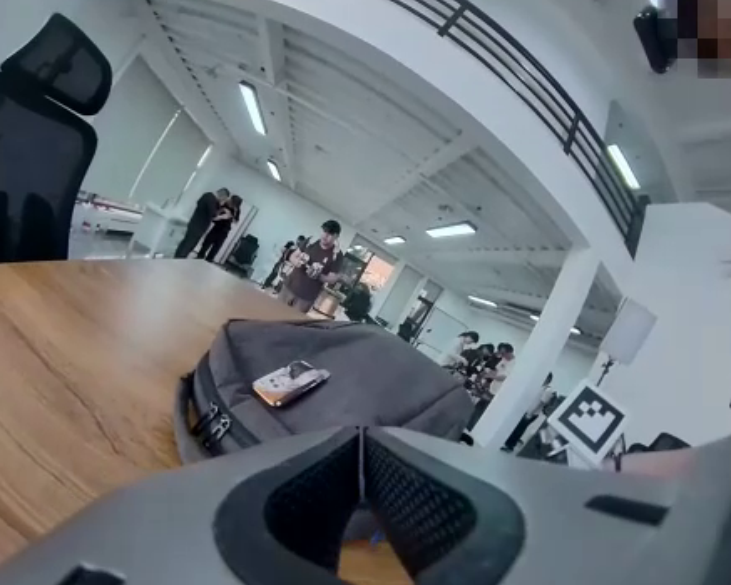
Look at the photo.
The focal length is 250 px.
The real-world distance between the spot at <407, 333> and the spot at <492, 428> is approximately 2.38 m.
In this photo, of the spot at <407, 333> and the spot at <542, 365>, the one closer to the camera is the spot at <542, 365>.
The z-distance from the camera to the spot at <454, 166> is 2.47 m.
